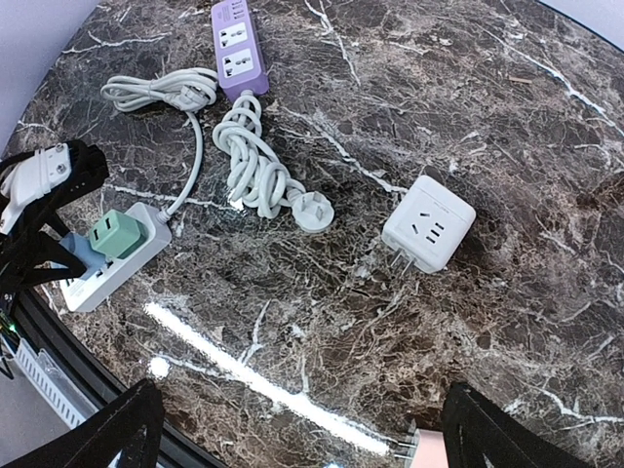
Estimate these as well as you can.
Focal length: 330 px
Looking at the gripper, you'd find the plug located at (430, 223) off to the right in this shot.
In this photo, the way the white power strip located at (83, 294) must go, left or right, to reach the purple power strip located at (241, 68) is right.
The vertical direction in the image that takes the gripper toward the purple power strip located at (241, 68) is up.
the on-screen vertical direction for getting the purple power strip located at (241, 68) to the plug is down
